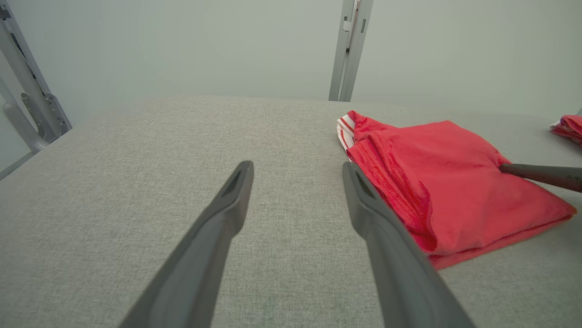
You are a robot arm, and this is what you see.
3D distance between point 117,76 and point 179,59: 24 centimeters
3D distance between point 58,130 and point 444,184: 125 centimeters
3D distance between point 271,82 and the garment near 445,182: 64 centimeters
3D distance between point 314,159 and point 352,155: 6 centimeters
